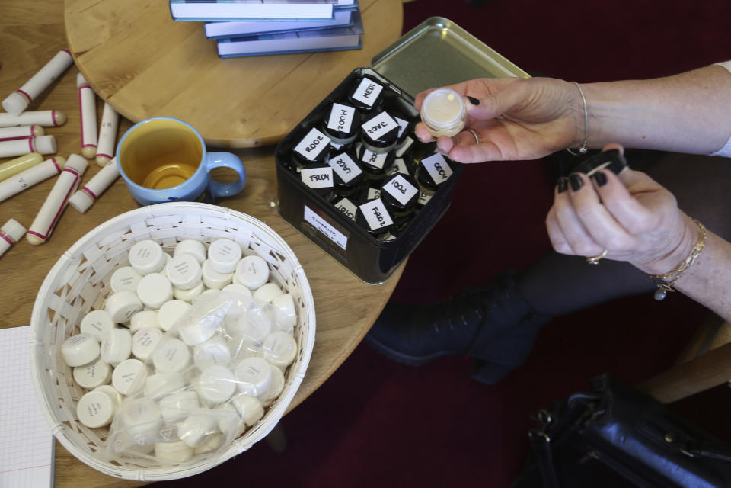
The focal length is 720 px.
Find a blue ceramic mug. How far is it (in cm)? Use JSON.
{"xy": [173, 164], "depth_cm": 65.5}
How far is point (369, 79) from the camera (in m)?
0.666
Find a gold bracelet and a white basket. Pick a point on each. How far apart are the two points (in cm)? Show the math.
Gold bracelet: pixel (680, 268), depth ≈ 63.6 cm
White basket: pixel (92, 291), depth ≈ 60.8 cm
Difference across the image ≈ 51.0 cm
Depth difference = 63.6 - 60.8 = 2.8 cm
Straight-line distance = sqrt(difference across the image^2 + depth difference^2) = sqrt(51.0^2 + 2.8^2) = 51.1 cm
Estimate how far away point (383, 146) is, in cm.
65.3
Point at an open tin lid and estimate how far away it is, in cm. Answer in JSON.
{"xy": [439, 58], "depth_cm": 75.1}
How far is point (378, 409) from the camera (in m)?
0.981
